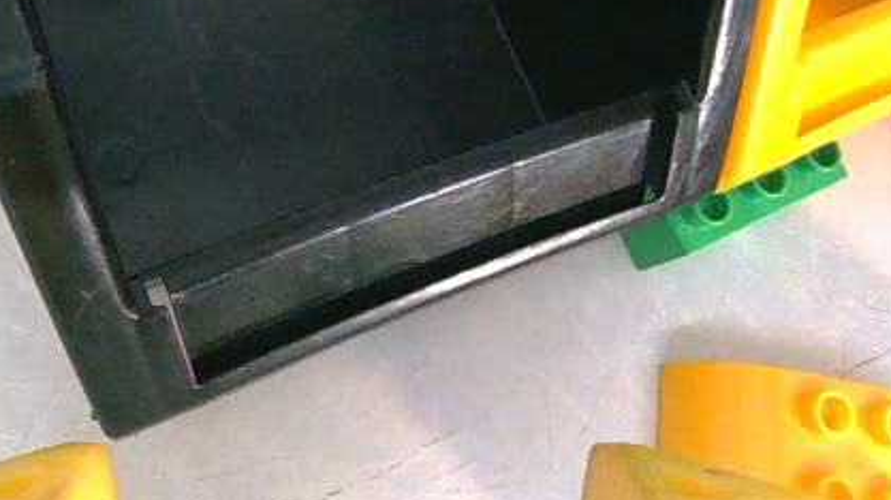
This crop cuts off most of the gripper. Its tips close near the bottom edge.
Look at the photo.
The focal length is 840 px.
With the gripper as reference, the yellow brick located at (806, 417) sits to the right.
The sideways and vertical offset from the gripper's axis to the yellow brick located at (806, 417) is 90 millimetres right and 42 millimetres down.
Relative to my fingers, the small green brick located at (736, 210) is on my right.
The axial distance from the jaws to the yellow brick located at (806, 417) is 57 millimetres.
